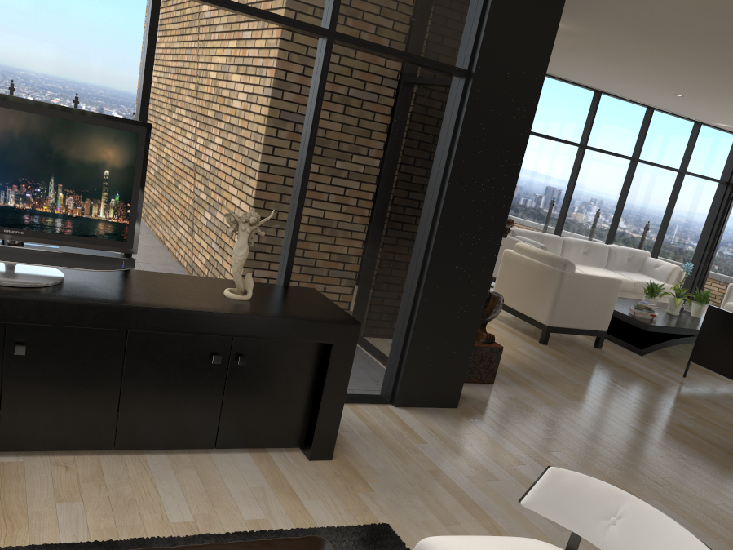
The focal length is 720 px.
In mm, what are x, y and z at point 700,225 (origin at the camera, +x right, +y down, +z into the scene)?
(5153, -753, 11183)

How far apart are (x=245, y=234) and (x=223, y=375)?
661mm

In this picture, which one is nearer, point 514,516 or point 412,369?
point 514,516

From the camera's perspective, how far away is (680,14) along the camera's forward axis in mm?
4835

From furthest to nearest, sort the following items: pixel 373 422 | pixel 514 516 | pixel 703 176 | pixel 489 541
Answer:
pixel 703 176
pixel 373 422
pixel 514 516
pixel 489 541

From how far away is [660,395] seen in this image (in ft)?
20.2

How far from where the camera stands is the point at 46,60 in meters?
3.34

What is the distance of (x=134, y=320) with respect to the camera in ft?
9.82

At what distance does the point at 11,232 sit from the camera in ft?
9.83

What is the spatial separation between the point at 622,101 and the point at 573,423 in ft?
20.5

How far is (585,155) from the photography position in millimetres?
9850

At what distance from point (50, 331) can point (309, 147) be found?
1.65 meters

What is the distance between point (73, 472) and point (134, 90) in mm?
1782

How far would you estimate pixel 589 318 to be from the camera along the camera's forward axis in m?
7.26

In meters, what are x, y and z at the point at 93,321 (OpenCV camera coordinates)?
(-1.10, 0.19, 2.92)

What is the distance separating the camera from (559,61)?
7.96 metres

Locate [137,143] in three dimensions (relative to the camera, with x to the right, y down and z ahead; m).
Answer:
(-0.96, -0.55, 3.12)

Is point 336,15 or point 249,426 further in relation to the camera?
point 336,15

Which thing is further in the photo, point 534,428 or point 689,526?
point 534,428

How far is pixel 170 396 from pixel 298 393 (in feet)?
2.05

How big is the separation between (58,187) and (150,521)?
1412 millimetres

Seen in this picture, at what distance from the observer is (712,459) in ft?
15.8

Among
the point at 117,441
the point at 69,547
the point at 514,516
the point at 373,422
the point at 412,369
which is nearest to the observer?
the point at 69,547
